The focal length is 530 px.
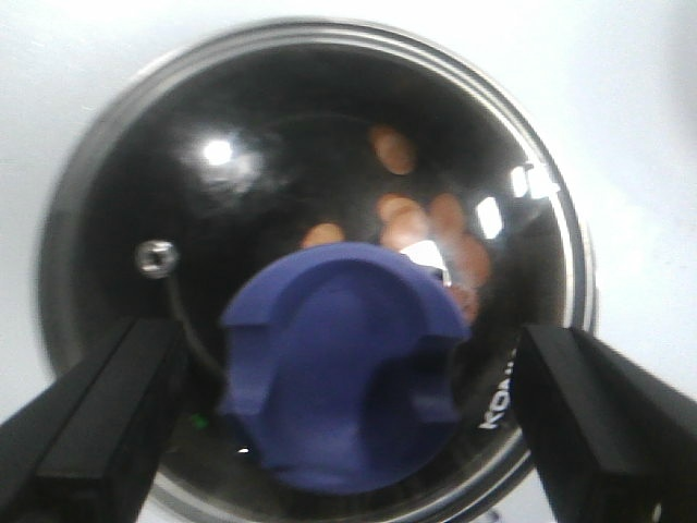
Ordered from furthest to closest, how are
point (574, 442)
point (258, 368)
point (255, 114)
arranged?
point (255, 114) → point (258, 368) → point (574, 442)

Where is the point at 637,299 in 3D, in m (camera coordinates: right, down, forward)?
(0.151, 0.032, 0.282)

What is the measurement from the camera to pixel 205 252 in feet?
0.826

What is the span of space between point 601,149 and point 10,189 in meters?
0.284

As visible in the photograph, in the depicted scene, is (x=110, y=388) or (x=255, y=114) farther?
(x=255, y=114)

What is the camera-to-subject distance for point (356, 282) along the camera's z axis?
0.121 metres

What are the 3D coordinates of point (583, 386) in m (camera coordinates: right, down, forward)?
(0.038, 0.024, 0.088)

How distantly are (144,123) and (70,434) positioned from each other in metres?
0.123

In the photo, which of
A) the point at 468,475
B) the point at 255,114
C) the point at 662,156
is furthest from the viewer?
the point at 662,156

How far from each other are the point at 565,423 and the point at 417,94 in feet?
0.517

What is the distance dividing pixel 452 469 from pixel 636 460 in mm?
132

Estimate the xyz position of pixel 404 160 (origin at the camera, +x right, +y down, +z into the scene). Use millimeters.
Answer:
(26, -36, 252)

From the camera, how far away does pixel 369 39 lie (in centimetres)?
19.2

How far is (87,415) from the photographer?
77 mm

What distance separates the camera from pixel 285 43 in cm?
18.2

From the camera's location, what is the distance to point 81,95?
24.4cm

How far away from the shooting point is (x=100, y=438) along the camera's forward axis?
0.241 ft

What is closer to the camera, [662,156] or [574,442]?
[574,442]

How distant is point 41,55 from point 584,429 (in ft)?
0.853

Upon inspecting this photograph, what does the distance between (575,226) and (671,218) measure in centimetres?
13.6

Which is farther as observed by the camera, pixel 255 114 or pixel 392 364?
pixel 255 114

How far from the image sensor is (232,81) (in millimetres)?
189

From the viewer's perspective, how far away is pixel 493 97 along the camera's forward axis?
200 millimetres
